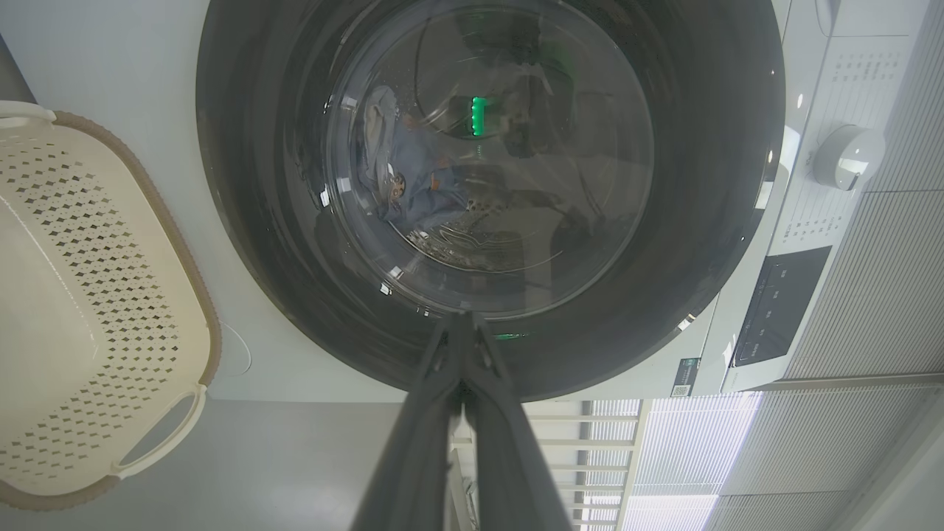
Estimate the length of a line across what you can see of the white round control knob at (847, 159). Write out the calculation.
Physical size ≈ 5.2 cm
Edges: (839, 188), (857, 126)
Size in pixels = √((857 − 839)² + (188 − 126)²) = 65 px
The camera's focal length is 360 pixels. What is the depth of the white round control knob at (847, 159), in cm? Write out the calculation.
Distance = focal length × physical size / size in pixels = 360 × 5.2 / 65 = 28.8 cm
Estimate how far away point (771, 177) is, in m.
0.280
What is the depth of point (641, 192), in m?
0.321
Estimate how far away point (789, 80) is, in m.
0.277
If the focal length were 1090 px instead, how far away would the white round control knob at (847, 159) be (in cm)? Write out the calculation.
Distance = focal length × physical size / size in pixels = 1090 × 5.2 / 65 = 87.2 cm
